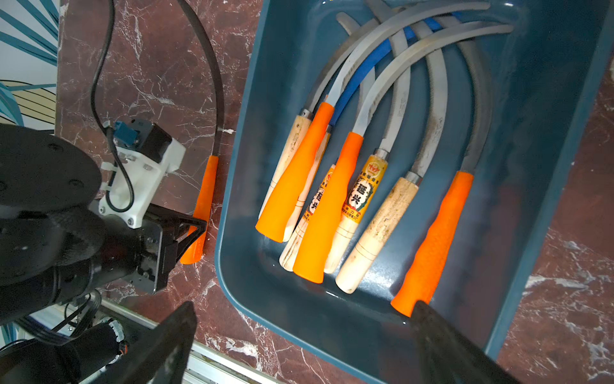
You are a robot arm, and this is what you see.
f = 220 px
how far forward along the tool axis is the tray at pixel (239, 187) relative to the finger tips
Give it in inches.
5.7 inches
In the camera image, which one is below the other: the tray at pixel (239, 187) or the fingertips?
the fingertips
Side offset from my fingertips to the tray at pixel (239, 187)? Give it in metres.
left: 0.068 metres
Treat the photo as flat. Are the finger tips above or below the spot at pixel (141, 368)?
above
